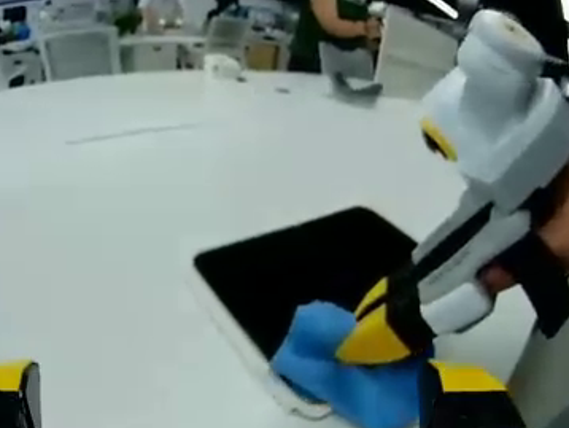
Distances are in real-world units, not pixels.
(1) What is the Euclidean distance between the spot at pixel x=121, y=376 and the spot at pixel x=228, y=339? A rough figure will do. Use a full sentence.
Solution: The actual distance between the spot at pixel x=121, y=376 and the spot at pixel x=228, y=339 is close to 75 mm.
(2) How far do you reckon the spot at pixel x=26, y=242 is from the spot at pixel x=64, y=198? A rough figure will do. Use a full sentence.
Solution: The estimated distance from the spot at pixel x=64, y=198 to the spot at pixel x=26, y=242 is 86 mm.
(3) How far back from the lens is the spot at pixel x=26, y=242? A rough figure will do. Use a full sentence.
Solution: From the viewpoint of this photo, the spot at pixel x=26, y=242 is 239 mm away.
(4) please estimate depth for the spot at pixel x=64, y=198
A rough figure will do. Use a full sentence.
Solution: The image puts the spot at pixel x=64, y=198 at a depth of 312 mm.
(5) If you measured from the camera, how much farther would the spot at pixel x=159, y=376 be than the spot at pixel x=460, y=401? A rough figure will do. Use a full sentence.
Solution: Relative to the spot at pixel x=460, y=401, the spot at pixel x=159, y=376 is further back by 99 mm.
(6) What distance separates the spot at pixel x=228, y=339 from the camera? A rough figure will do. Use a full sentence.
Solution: The distance from the camera to the spot at pixel x=228, y=339 is 213 mm.
